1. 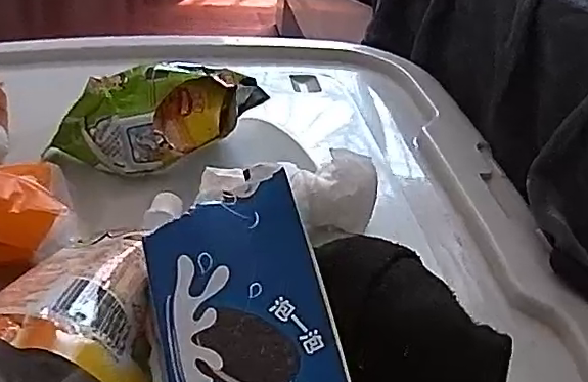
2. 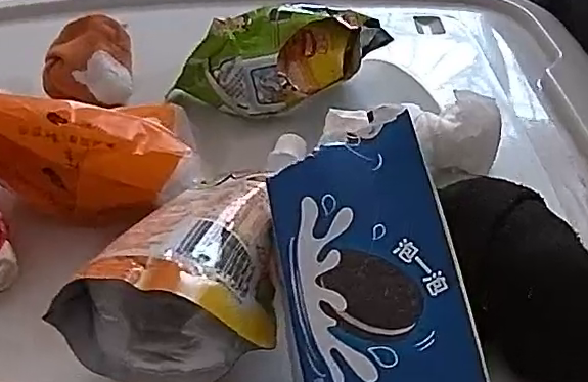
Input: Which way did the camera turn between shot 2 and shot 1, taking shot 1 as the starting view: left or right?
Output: Left.
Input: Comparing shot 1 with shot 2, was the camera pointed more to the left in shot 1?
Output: No.
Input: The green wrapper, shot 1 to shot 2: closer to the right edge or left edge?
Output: Right edge.
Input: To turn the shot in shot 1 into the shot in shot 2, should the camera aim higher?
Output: No.
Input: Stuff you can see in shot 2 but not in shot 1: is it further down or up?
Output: Down.
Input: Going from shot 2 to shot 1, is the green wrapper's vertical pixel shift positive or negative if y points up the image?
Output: Negative.
